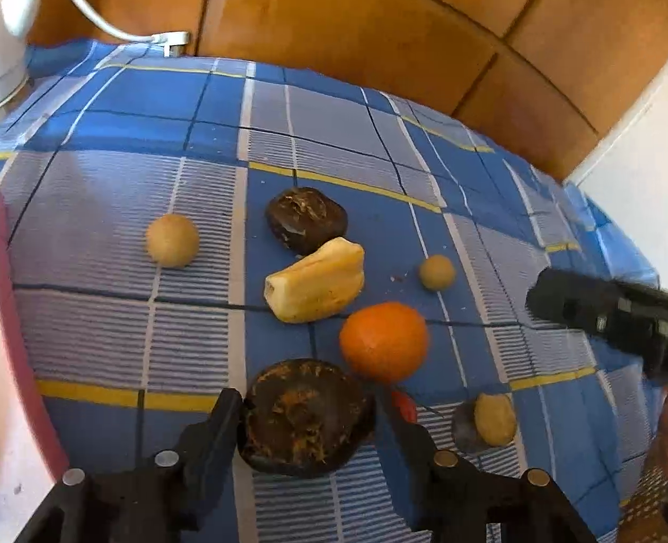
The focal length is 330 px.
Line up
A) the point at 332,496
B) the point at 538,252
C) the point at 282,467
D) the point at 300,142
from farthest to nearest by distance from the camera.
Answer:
the point at 538,252 > the point at 300,142 > the point at 332,496 > the point at 282,467

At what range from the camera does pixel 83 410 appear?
0.092 metres

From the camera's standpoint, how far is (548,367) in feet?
0.732

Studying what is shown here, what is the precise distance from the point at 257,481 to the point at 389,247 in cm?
16.4

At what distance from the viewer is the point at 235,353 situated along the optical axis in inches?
5.37

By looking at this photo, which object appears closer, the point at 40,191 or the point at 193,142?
the point at 40,191

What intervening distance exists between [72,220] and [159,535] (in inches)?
6.52

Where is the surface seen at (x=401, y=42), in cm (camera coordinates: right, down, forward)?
(9.7, -31.3, 35.6)

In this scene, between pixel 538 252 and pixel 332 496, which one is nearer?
pixel 332 496

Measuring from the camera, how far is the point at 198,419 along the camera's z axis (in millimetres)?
113

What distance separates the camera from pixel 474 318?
21.6cm

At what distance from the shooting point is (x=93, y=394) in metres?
0.098

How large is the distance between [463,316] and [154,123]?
0.866 ft

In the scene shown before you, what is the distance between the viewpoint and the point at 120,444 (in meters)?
0.092

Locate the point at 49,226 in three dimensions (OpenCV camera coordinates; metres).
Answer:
(-0.153, -0.031, 0.126)

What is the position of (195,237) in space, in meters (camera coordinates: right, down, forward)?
(-0.065, -0.017, 0.144)

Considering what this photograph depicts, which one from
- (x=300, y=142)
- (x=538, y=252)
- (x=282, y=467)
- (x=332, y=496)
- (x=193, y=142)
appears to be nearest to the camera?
(x=282, y=467)

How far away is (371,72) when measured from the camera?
0.393 metres

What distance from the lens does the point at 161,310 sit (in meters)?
0.133

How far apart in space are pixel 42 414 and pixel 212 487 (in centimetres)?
7.9

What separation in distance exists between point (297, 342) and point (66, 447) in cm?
11.6

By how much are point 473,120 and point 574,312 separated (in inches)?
18.51

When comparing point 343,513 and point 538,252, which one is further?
point 538,252
